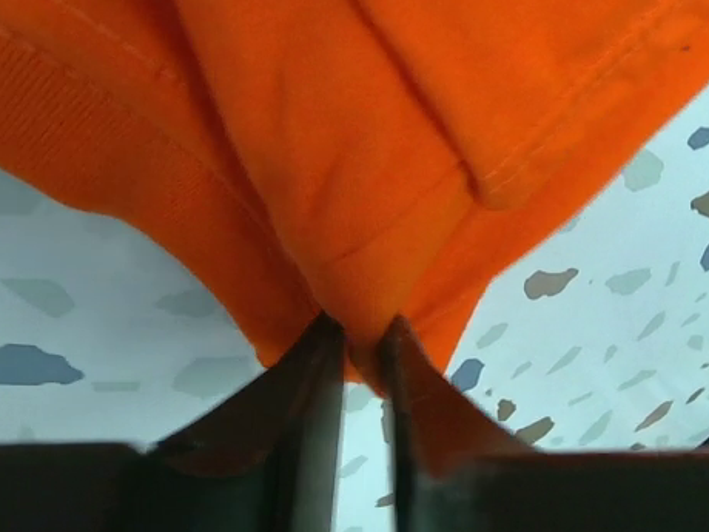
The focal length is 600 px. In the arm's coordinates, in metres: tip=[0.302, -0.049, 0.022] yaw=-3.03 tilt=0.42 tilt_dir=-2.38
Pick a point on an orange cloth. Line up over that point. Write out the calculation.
Orange cloth: pixel (347, 73)
Spot straight below the gripper: (363, 323)
Gap right in the picture ≈ 0.001 m
Gap up in the picture ≈ 0.058 m
Picture right, in the arm's axes = (cos(yaw), sin(yaw)) = (cos(-3.03), sin(-3.03)) = (-0.994, -0.111)
Picture up, in the arm's axes = (-sin(yaw), cos(yaw)) = (0.111, -0.994)
Move = gap right * picture right + gap up * picture up = 0.001 * (-0.994, -0.111) + 0.058 * (0.111, -0.994) = (0.005, -0.058) m
Goal = tip + move = (0.302, -0.049) + (0.005, -0.058) = (0.307, -0.107) m
Distance to move = sqrt(0.005^2 + (-0.058)^2) = 0.058 m
Lined up before the move (within 0.02 m)? 0.058 >= 0.02, so no
